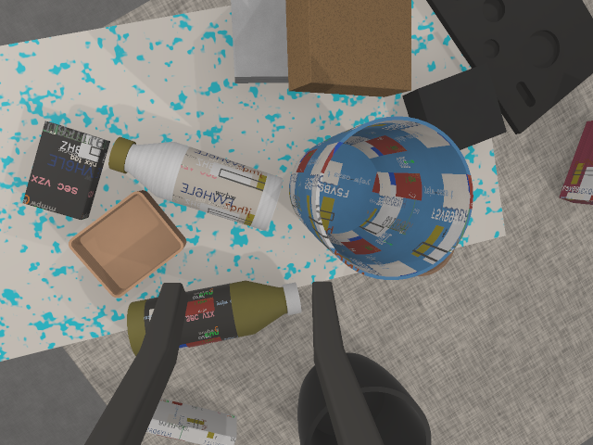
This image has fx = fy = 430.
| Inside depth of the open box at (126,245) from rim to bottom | 22 mm |
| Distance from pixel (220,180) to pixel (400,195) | 162 mm |
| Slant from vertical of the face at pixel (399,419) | 6 degrees |
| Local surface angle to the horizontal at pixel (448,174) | 90 degrees |
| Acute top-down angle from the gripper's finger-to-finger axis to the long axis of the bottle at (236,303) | 9 degrees |
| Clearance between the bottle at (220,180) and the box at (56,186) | 14 mm |
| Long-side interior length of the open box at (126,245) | 77 mm |
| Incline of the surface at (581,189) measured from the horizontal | 90 degrees |
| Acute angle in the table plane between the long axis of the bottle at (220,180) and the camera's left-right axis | 19 degrees |
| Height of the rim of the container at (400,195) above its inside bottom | 169 mm |
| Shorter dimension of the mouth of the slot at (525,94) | 11 mm |
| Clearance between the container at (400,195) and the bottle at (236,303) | 51 mm |
